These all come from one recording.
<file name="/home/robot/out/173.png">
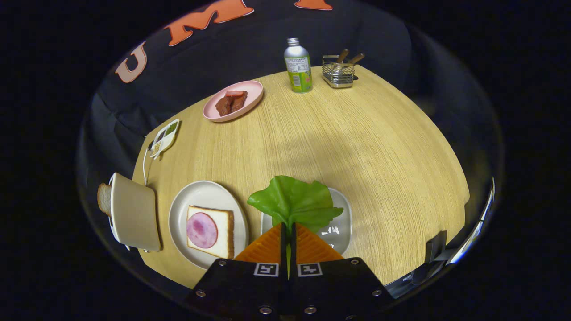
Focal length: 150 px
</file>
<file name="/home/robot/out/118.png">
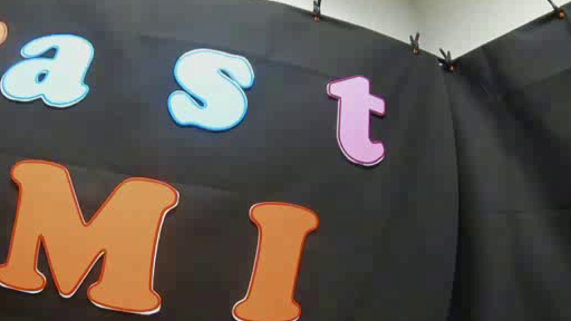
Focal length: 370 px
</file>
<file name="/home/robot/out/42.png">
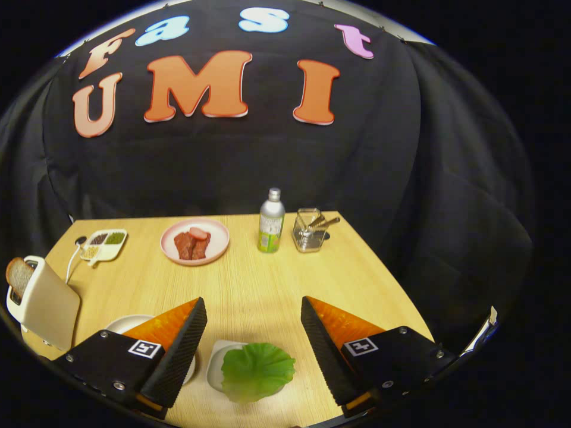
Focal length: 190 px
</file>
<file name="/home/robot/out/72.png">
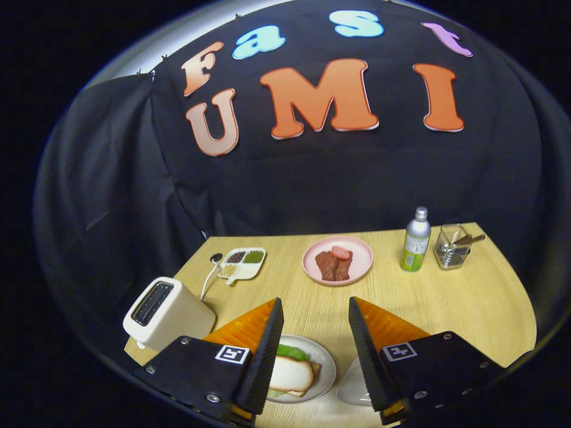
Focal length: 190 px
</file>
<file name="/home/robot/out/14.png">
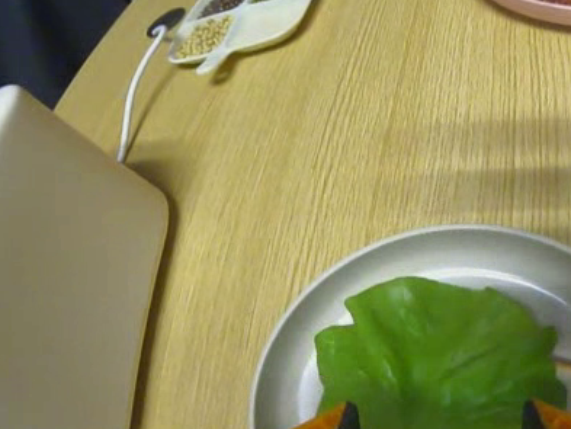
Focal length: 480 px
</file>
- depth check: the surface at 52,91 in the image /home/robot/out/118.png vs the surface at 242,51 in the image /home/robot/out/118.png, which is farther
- the surface at 242,51 in the image /home/robot/out/118.png
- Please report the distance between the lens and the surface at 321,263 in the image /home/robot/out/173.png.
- 66 mm
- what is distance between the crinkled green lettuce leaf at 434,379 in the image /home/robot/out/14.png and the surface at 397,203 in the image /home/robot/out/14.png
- 130 mm
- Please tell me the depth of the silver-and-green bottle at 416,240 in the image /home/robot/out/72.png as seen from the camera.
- 359 mm
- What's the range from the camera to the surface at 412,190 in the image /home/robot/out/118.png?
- 928 mm
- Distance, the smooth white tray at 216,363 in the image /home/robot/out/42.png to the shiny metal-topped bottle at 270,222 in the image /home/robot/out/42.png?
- 376 mm
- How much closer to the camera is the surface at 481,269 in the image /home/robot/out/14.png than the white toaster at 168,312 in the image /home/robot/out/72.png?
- 67 mm
